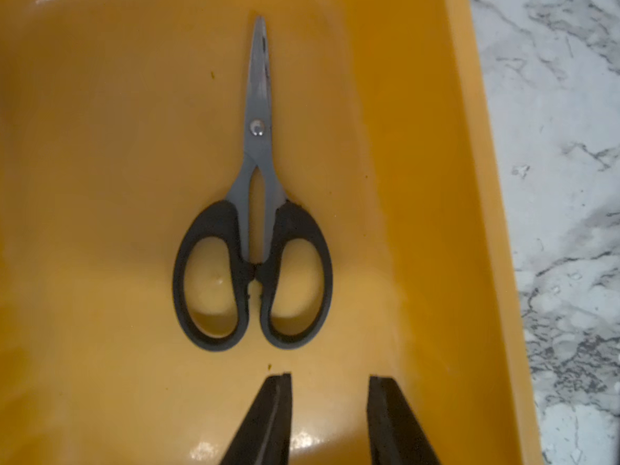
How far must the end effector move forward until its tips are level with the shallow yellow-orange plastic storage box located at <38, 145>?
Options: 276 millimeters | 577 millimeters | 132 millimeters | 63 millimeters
63 millimeters

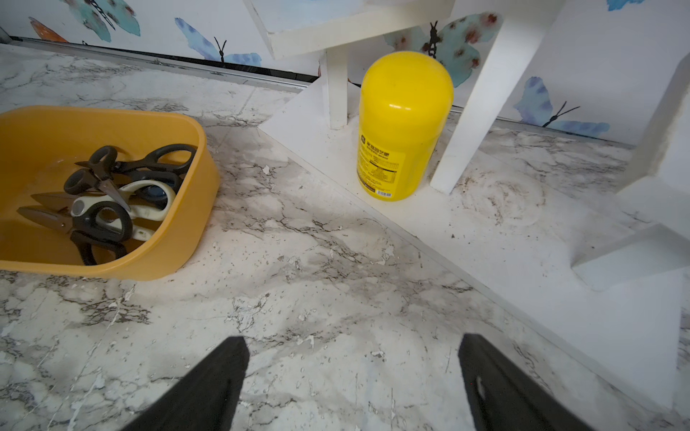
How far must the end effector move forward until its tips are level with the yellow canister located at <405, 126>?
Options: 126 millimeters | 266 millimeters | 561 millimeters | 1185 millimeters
126 millimeters

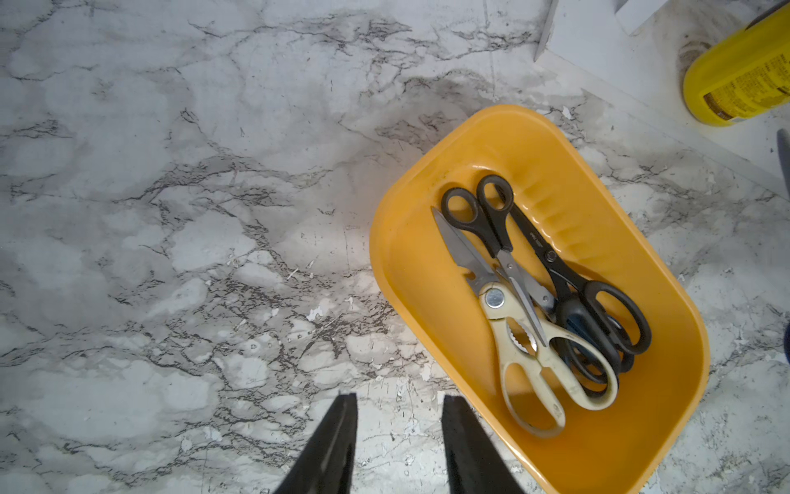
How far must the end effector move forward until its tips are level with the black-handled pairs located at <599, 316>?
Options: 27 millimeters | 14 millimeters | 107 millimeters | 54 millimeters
107 millimeters

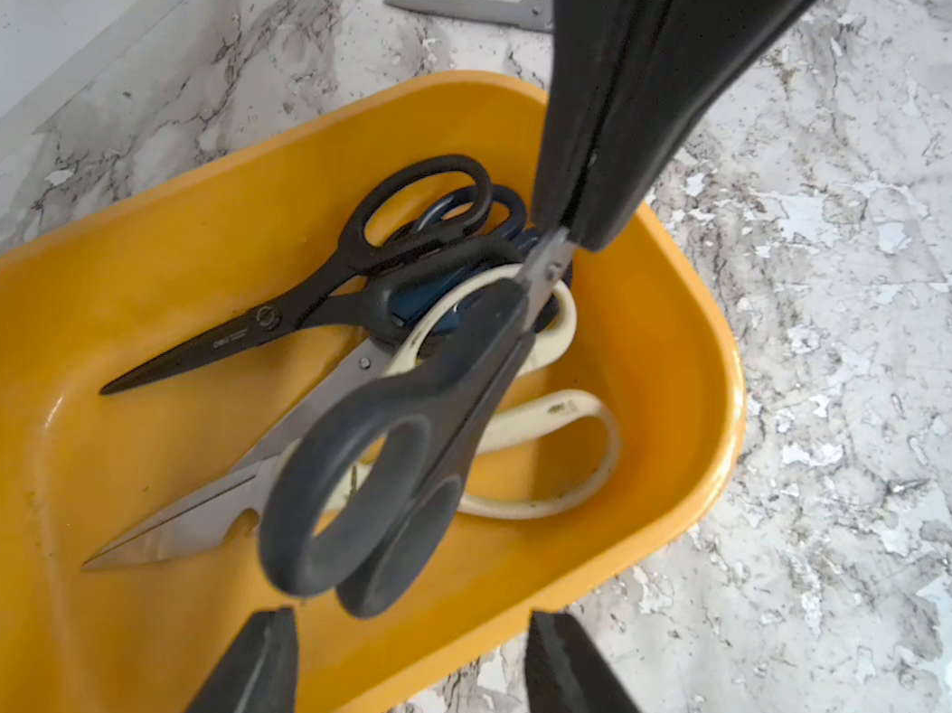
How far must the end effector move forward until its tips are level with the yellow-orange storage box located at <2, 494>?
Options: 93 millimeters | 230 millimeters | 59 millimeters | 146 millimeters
93 millimeters

